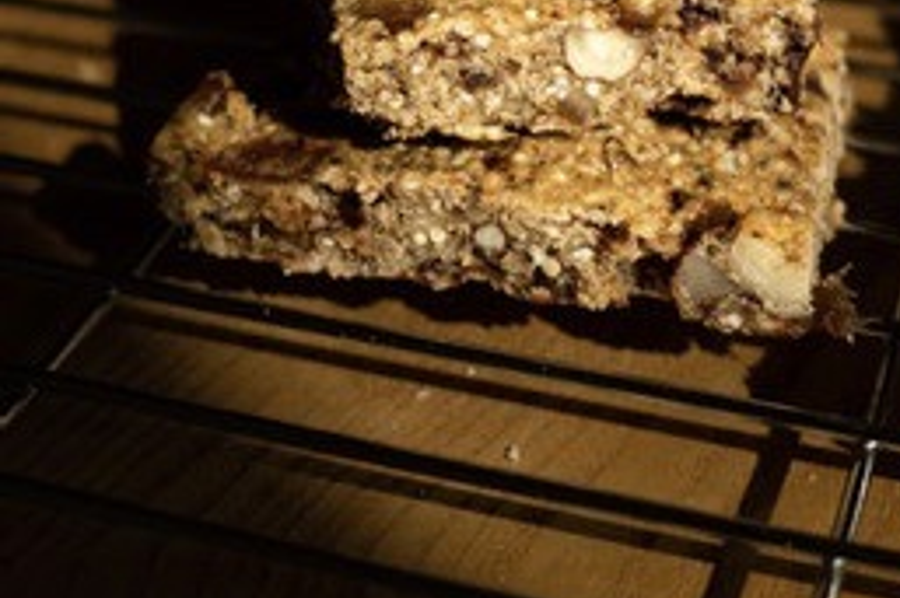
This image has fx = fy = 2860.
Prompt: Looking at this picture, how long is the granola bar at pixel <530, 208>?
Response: ~95 millimetres.

